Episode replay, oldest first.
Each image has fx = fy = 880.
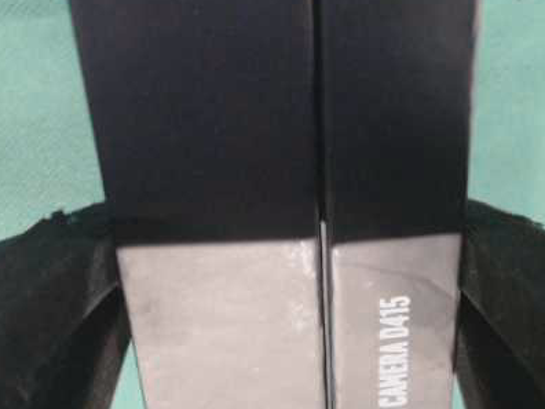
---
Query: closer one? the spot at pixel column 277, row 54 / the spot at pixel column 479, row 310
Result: The spot at pixel column 277, row 54
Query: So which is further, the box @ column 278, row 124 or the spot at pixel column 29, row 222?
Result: The spot at pixel column 29, row 222
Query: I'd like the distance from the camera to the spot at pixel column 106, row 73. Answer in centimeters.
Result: 11.1 centimeters
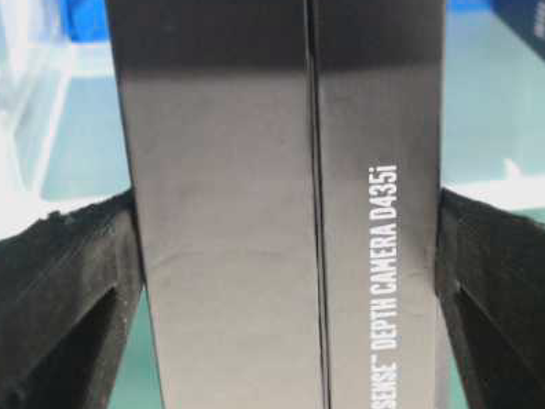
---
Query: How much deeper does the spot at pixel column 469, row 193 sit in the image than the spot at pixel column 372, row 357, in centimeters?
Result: 13.0 centimeters
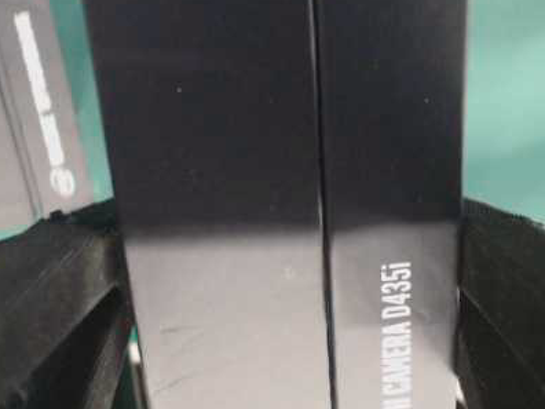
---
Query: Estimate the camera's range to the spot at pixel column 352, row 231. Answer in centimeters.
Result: 13.5 centimeters
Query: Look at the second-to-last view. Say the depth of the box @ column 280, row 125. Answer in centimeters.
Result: 14.4 centimeters
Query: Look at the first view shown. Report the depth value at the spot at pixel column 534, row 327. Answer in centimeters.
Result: 11.0 centimeters
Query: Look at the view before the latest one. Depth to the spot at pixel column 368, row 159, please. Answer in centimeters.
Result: 14.8 centimeters
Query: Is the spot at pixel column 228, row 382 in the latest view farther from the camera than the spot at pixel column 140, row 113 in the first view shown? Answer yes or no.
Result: Yes
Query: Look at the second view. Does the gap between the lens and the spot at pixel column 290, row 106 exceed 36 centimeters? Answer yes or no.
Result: No
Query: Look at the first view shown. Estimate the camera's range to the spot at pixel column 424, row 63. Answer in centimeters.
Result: 11.2 centimeters
